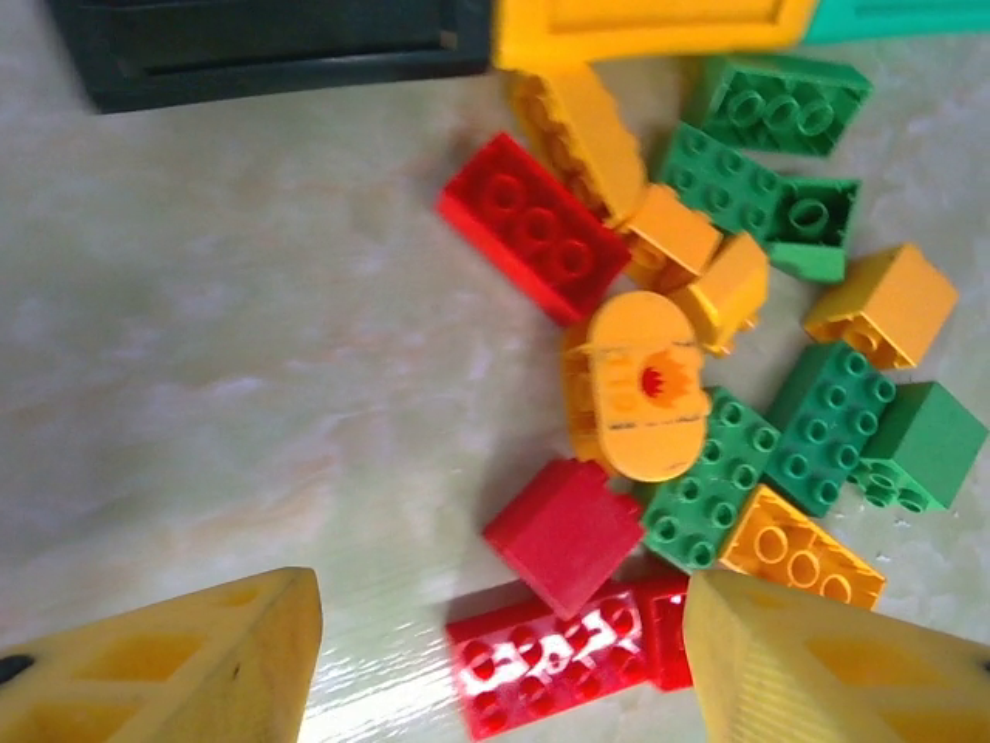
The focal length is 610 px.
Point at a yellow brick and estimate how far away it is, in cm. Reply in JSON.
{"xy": [894, 301], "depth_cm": 22.9}
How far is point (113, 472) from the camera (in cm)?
18.9
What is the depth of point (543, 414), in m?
0.22
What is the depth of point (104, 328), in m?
0.19
